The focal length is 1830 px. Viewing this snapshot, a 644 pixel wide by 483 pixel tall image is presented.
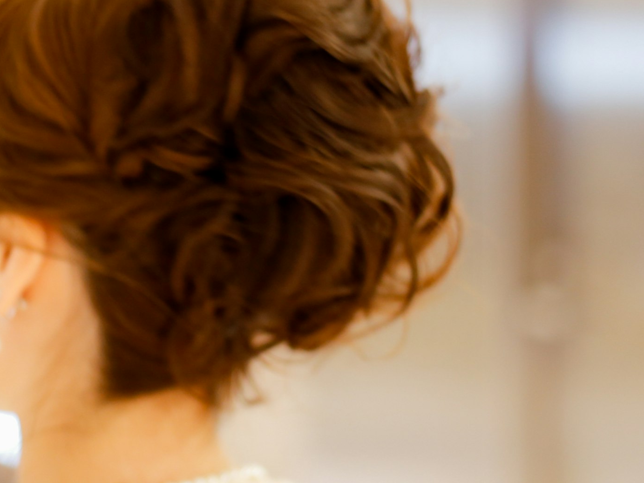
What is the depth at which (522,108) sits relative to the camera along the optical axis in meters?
4.50

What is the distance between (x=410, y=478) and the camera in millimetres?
4915

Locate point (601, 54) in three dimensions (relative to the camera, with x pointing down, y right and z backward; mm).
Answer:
(-430, 642, -4283)

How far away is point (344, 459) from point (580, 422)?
100 centimetres

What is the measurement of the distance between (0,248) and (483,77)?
3.72 meters

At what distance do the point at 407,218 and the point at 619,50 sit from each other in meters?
3.32

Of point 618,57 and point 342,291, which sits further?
point 618,57

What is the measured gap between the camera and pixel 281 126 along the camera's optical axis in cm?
92

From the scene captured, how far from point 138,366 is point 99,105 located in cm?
16

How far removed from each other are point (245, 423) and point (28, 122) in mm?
4762

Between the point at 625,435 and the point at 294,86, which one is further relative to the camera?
the point at 625,435

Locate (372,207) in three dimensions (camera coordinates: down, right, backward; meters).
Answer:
(-0.02, 0.03, -0.95)

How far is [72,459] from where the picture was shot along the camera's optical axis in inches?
38.3

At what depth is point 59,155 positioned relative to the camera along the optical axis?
89cm

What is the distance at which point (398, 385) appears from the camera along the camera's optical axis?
194 inches

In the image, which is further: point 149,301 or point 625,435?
point 625,435

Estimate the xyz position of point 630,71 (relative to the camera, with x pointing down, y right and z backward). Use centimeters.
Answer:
(-38, 69, -419)

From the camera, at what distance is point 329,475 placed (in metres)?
5.27

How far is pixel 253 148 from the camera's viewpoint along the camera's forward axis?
92 cm

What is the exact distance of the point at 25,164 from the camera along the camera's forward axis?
35.3 inches

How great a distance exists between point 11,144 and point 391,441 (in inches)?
163
